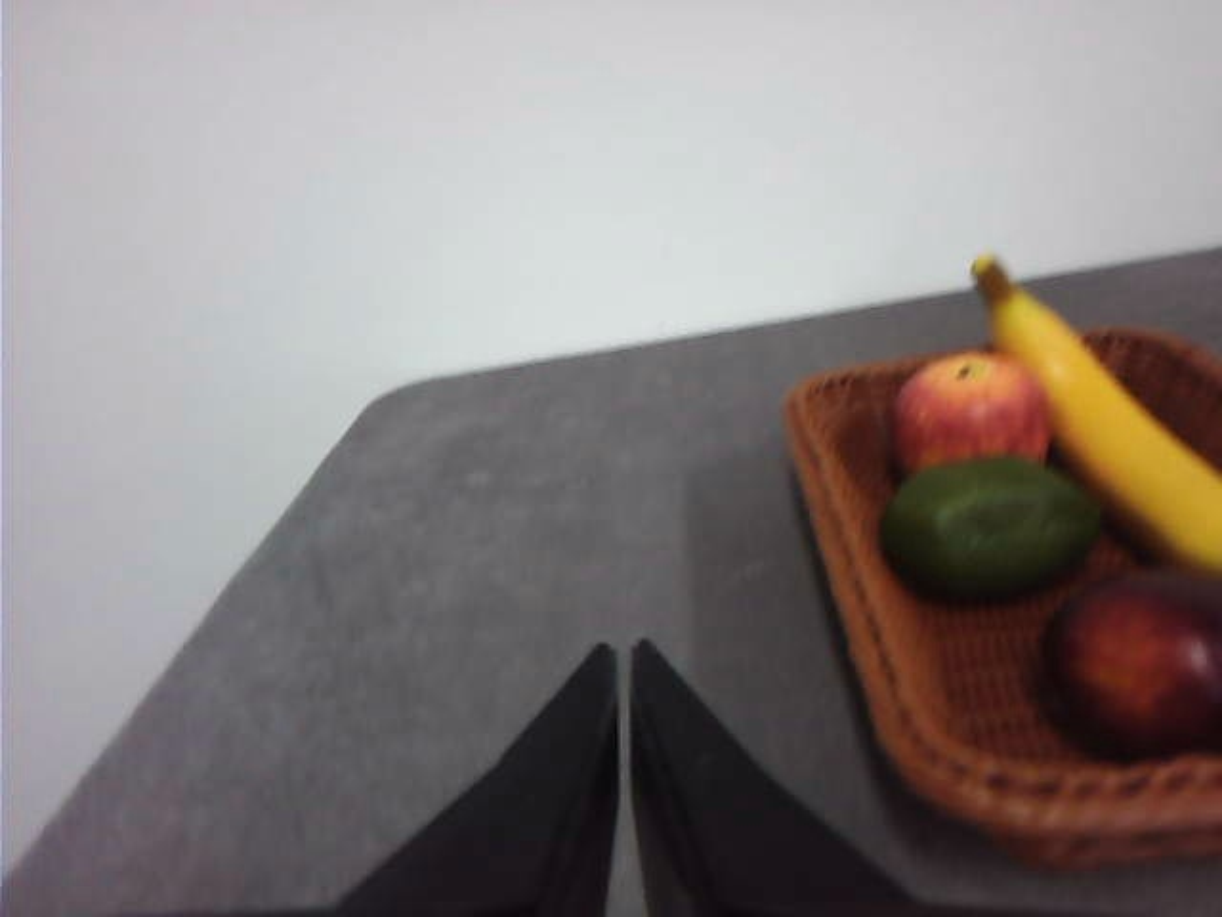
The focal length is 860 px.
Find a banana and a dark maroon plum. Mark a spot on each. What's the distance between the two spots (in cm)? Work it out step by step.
Banana: at (1108, 432), depth ≈ 37.2 cm
Dark maroon plum: at (1137, 661), depth ≈ 25.4 cm
Gap across the image ≈ 9.0 cm
Depth gap = 37.2 - 25.4 = 11.8 cm
Total distance = sqrt(gap across the image^2 + depth gap^2) = sqrt(9.0^2 + 11.8^2) = 14.8 cm
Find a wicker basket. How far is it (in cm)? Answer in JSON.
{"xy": [898, 690], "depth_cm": 25.0}
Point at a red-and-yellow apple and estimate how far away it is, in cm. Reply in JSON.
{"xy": [972, 409], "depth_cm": 37.6}
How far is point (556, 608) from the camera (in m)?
0.425
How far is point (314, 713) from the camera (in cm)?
38.9
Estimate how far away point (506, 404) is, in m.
0.694
